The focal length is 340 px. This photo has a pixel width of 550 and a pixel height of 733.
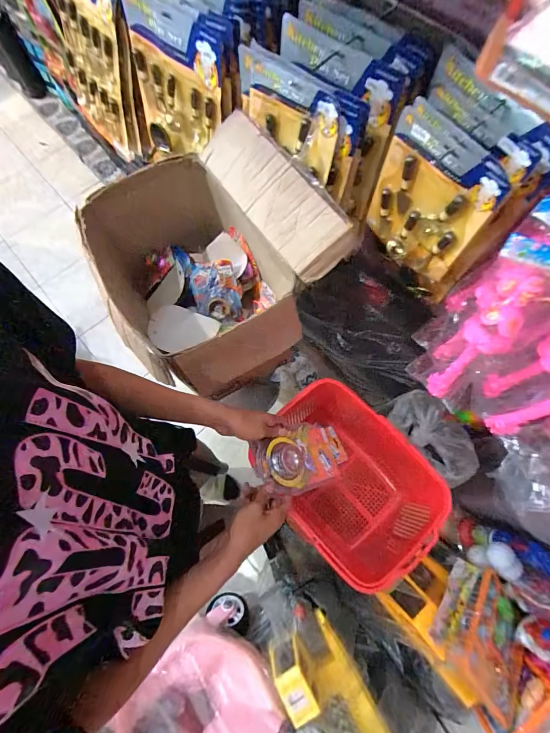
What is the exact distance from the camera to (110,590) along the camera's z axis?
0.333 m

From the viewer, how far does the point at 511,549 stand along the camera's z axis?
0.945 metres

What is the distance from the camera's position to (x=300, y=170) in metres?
0.683

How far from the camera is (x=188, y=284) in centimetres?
94.4

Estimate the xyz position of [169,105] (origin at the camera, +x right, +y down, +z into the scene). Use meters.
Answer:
(-0.264, -0.653, 0.846)

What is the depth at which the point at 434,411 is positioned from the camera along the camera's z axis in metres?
0.953

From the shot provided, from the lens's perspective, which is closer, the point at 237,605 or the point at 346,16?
the point at 346,16

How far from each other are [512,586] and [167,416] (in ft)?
3.552

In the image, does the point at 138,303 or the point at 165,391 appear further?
the point at 138,303

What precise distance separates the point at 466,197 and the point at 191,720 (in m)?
1.403

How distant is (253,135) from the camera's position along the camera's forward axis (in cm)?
72.5

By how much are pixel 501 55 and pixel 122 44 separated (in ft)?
3.071

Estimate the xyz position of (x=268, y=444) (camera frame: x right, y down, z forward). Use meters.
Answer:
(-0.013, 0.145, 0.631)

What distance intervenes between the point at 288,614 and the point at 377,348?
0.900 m

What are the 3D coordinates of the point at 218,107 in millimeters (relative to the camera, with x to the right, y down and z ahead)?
(-130, -590, 771)

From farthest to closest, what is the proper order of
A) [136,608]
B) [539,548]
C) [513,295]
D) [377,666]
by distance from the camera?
[377,666] → [539,548] → [513,295] → [136,608]

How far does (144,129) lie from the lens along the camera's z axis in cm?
98.5

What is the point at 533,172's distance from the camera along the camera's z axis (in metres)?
0.535

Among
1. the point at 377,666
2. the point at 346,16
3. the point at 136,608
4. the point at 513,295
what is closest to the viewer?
the point at 136,608

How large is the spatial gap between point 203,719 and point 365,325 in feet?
4.035

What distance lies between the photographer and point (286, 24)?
0.675 meters

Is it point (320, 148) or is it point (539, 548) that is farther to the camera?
point (539, 548)

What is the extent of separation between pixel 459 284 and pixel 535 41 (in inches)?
23.44
